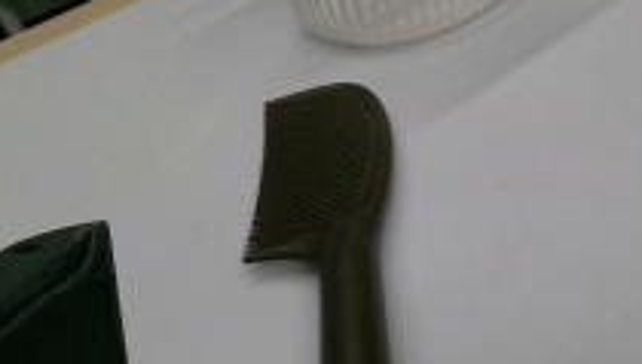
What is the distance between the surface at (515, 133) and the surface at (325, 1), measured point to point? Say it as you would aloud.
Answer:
Eleven centimetres.
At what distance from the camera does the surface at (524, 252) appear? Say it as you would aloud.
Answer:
Twenty centimetres.
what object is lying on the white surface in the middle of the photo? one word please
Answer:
comb
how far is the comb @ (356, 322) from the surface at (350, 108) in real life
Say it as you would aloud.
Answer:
Twelve centimetres.
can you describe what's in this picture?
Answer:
a dark comb with a thick handle lies on a plain white surface. part of a clear ribbed object shows at the top edge, and something dark green pokes in at the lower left. the image is a bit blurry.
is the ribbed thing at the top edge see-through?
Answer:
yes, it looks clear.
